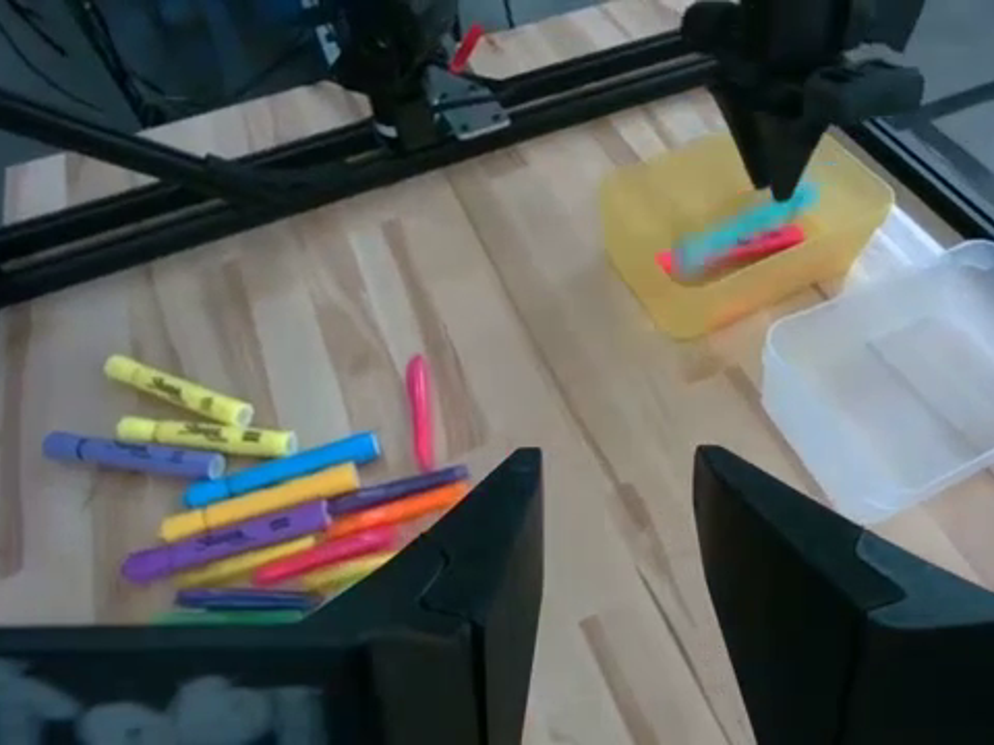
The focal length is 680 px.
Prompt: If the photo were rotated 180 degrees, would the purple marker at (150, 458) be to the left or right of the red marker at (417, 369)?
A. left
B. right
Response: B

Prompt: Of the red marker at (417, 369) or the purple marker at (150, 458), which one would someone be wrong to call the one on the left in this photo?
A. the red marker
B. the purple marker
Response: A

